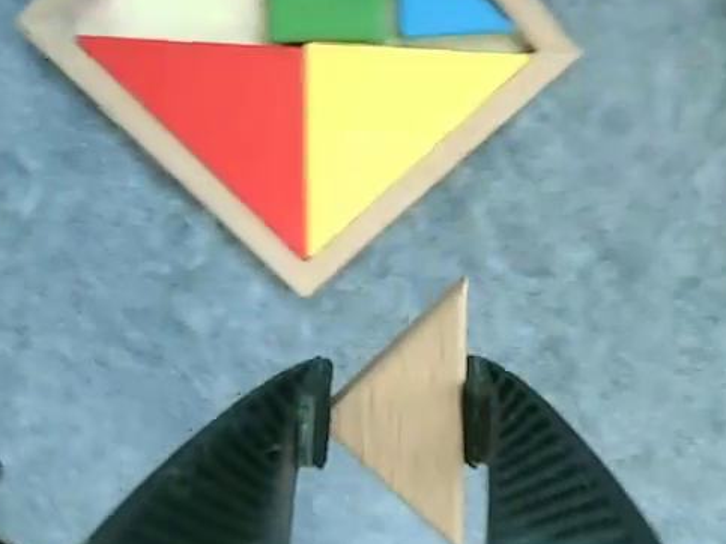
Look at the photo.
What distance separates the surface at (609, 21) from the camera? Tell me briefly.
The surface at (609, 21) sits about 8.1 inches away.
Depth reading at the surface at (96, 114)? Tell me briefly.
The surface at (96, 114) sits about 8.8 inches away.
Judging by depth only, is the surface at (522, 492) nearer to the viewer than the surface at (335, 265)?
yes
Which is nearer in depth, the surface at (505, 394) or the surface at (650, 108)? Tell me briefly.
That would be the surface at (505, 394).
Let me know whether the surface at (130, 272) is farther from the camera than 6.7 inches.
yes
